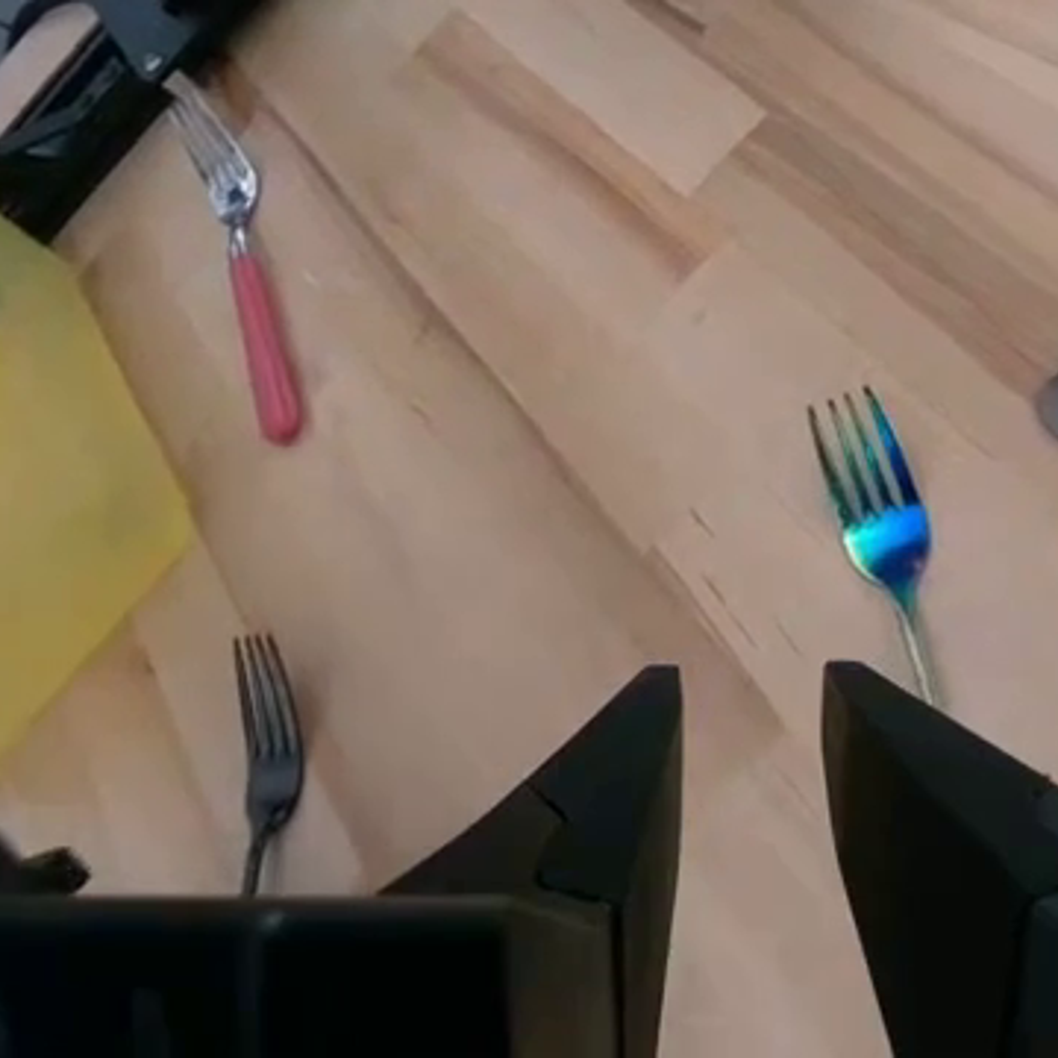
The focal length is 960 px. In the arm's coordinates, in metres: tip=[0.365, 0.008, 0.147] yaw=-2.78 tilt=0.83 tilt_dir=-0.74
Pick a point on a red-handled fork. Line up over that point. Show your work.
Red-handled fork: pixel (265, 336)
Where the gripper would land: (988, 801)
Gap right in the picture ≈ -0.270 m
Gap up in the picture ≈ 0.197 m
Picture right, in the arm's axes = (cos(yaw), sin(yaw)) = (cos(-2.78), sin(-2.78)) = (-0.935, -0.354)
Picture up, in the arm's axes = (-sin(yaw), cos(yaw)) = (0.354, -0.935)
Move = gap right × picture right + gap up × picture up = -0.270 × (-0.935, -0.354) + 0.197 × (0.354, -0.935) = (0.322, -0.089) m
New position = tip + move = (0.365, 0.008) + (0.322, -0.089) = (0.687, -0.081) m
Length of the move = √(0.322² + (-0.089)²) = 0.334 m
Lined up before the move (within 0.02 m)? 0.334 ≥ 0.02, so no
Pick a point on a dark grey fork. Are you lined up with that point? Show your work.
Dark grey fork: pixel (268, 747)
Where the gripper would land: (988, 801)
Gap right in the picture ≈ -0.241 m
Gap up in the picture ≈ 0.026 m
Picture right, in the arm's axes = (cos(yaw), sin(yaw)) = (cos(-2.78), sin(-2.78)) = (-0.935, -0.354)
Picture up, in the arm's axes = (-sin(yaw), cos(yaw)) = (0.354, -0.935)
Move = gap right × picture right + gap up × picture up = -0.241 × (-0.935, -0.354) + 0.026 × (0.354, -0.935) = (0.235, 0.061) m
New position = tip + move = (0.365, 0.008) + (0.235, 0.061) = (0.600, 0.069) m
Length of the move = √(0.235² + 0.061²) = 0.243 m
Lined up (within 0.02 m)? 0.243 ≥ 0.02, so no
